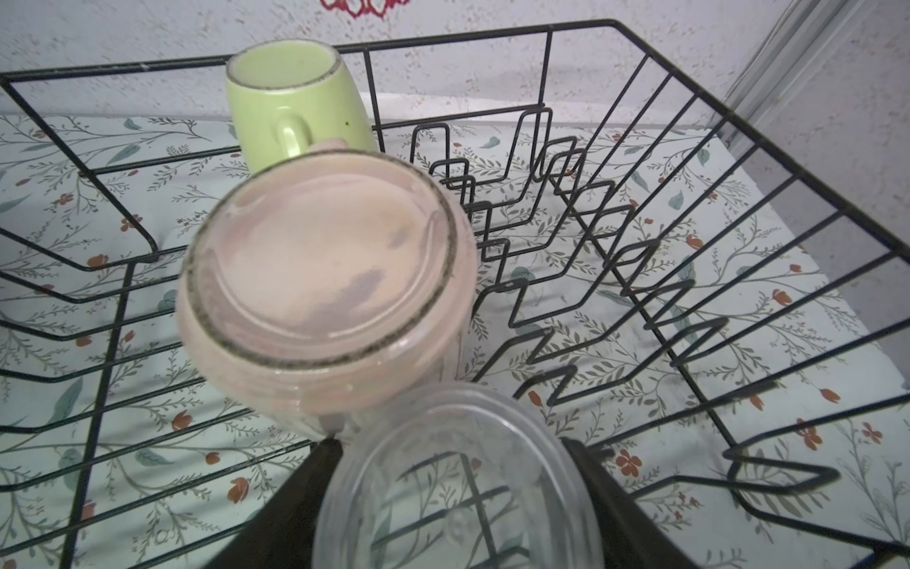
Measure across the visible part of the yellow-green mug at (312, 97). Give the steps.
True size: about 6.3 cm
Opposite edges: (231, 113), (357, 89)
Apparent size = sqrt((357 - 231)^2 + (113 - 89)^2) = 128 px
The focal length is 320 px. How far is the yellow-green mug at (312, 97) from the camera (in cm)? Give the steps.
Distance = focal length * true size / apparent size = 320 * 6.3 / 128 = 15.8 cm
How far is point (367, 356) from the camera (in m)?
0.07
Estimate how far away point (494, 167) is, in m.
0.33
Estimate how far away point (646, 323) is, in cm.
23.1
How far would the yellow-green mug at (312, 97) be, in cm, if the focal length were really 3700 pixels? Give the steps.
Distance = focal length * true size / apparent size = 3700 * 6.3 / 128 = 182.1 cm
